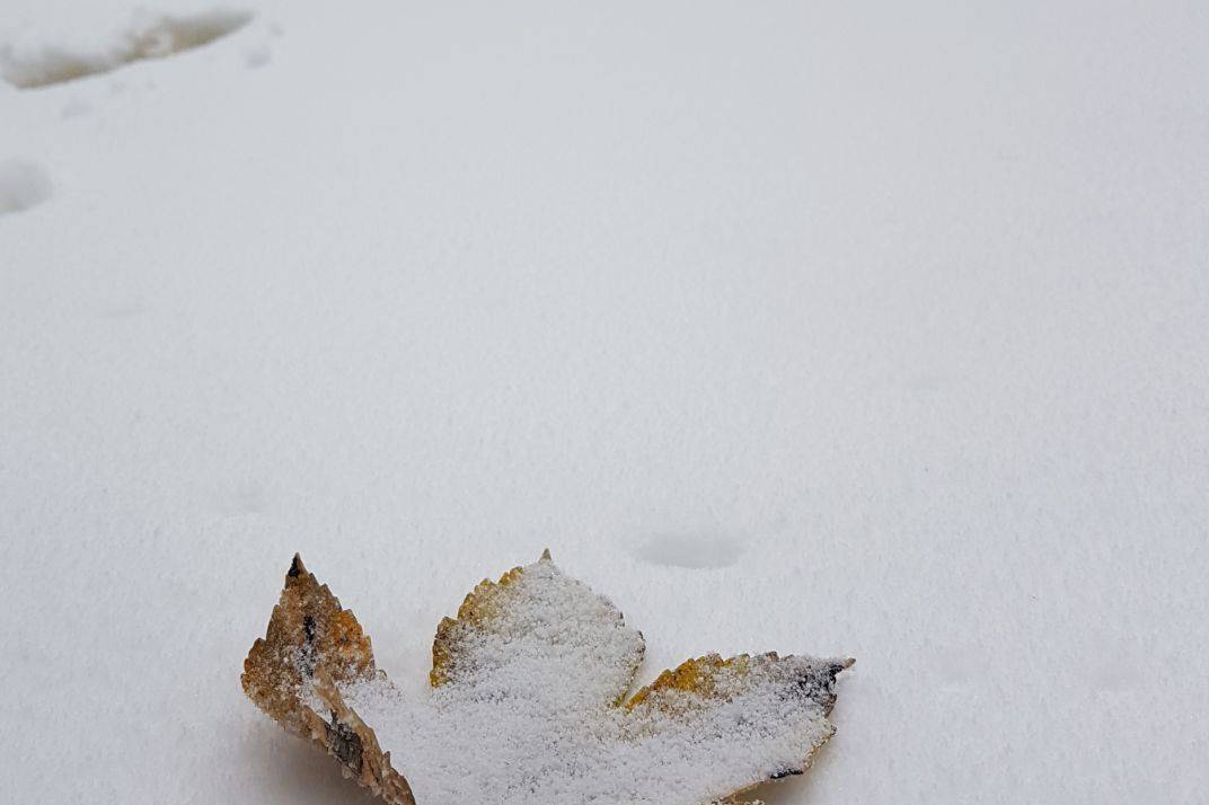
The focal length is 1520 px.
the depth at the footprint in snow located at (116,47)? Maybe 1416 millimetres.
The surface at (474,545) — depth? The camera is 986 millimetres from the surface at (474,545).
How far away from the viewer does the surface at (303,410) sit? About 1046 millimetres from the camera.
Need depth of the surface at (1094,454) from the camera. Depth: 998 millimetres.
